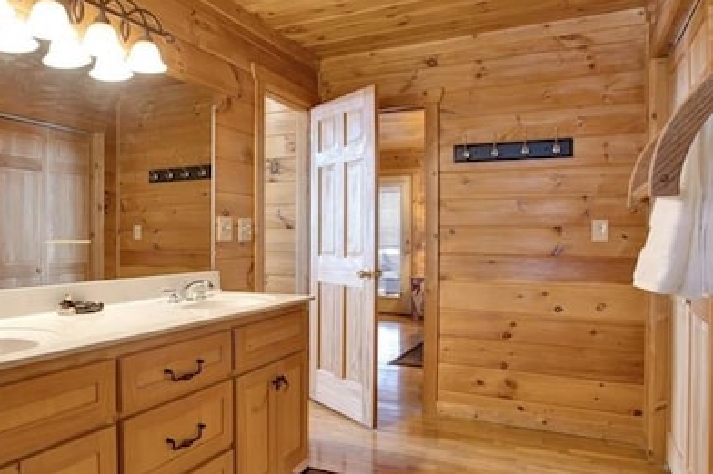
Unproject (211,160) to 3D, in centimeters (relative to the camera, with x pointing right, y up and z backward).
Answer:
(-74, 39, -284)

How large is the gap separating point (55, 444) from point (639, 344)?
303 cm

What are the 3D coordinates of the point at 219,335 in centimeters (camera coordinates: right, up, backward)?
(-49, -35, -197)

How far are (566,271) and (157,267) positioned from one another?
2298mm

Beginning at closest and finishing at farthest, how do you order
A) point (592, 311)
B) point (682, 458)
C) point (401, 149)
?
point (682, 458) < point (592, 311) < point (401, 149)

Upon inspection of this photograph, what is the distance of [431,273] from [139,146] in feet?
6.60

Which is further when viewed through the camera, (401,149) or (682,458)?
(401,149)

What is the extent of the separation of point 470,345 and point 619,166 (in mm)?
1325

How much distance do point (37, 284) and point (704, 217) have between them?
1.93 m

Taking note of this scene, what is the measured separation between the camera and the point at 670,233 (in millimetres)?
1181

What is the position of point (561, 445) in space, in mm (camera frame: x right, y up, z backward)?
(1084, -1131, -3257)

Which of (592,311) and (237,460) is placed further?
(592,311)

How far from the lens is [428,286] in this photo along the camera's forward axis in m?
3.70

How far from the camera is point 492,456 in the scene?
9.99 feet

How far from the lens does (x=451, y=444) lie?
3.20m

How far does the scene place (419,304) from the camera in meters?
7.69

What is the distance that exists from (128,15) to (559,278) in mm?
2677

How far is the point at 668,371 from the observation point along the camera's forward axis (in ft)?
9.94

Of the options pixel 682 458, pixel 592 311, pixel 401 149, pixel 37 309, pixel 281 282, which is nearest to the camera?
pixel 37 309

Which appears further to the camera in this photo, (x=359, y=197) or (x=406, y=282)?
(x=406, y=282)

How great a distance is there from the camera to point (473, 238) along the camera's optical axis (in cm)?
362

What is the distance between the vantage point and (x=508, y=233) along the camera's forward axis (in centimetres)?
355

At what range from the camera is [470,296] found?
11.9ft
